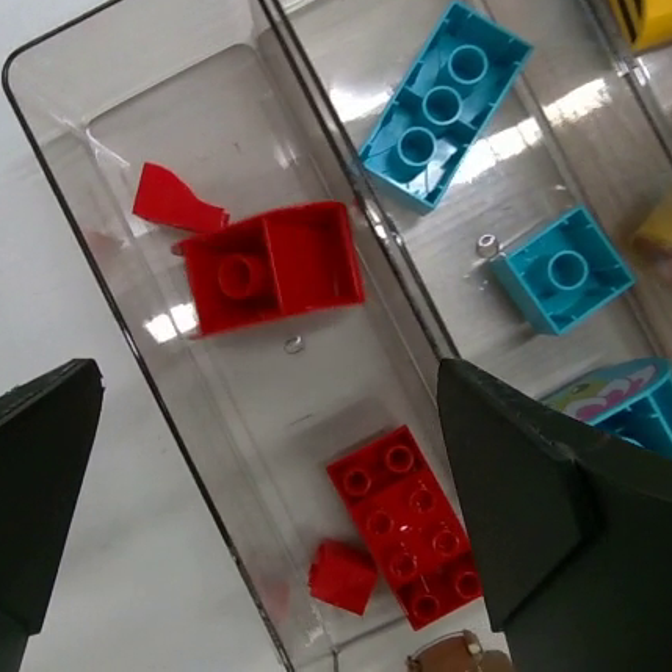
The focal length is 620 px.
- Does aligning the hand with the containers at x=174, y=93 involve moving right?
- No.
- How far is the colour-sorted legos at x=268, y=268 from where the picture was taken? In m, please.
- About 0.205 m.
- How much reach is still needed along the approach axis to get level with the containers at x=174, y=93? In m, please.
- About 0.125 m.
